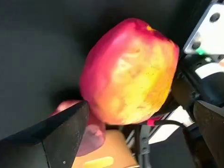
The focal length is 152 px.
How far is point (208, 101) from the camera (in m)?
0.143
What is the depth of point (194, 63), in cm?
16.2
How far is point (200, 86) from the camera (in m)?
0.148
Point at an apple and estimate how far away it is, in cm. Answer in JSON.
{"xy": [129, 70], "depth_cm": 10.7}
